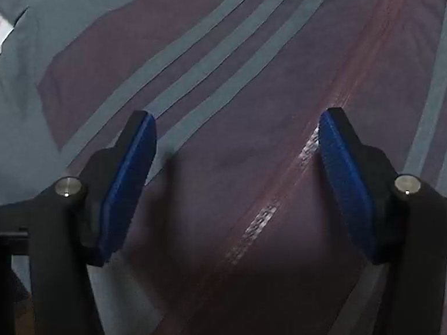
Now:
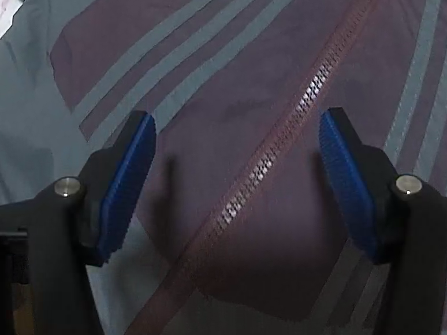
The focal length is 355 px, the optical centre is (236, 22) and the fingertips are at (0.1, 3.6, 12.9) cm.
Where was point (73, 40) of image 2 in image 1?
[62, 73]
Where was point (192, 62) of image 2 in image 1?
[189, 100]
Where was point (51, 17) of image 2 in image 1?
[39, 48]
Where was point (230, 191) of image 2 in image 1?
[228, 242]
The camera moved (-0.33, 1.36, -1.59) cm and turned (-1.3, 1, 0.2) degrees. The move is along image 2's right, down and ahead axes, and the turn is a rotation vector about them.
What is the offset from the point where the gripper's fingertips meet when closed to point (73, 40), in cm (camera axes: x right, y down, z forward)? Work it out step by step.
Match in image 1: (62, 73)
Lens distortion: too large to triangulate
Depth by eye ≈ 19.3 cm
Right of the camera ≈ -9.6 cm
Down from the camera ≈ 1.1 cm
Offset = (right, down, depth) - fingertips = (-9.6, 1.1, 19.3) - (0.1, 3.6, 12.9) = (-9.7, -2.5, 6.4) cm
Is that point where the fingertips would close? no
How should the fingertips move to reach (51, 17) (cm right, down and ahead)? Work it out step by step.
Match in image 1: (39, 48)
Lens distortion: too large to triangulate
Depth by eye ≈ 20.2 cm
Right of the camera ≈ -11.7 cm
Down from the camera ≈ -0.3 cm
Offset = (right, down, depth) - fingertips = (-11.7, -0.3, 20.2) - (0.1, 3.6, 12.9) = (-11.8, -3.9, 7.3) cm
Is that point where the fingertips would close? no
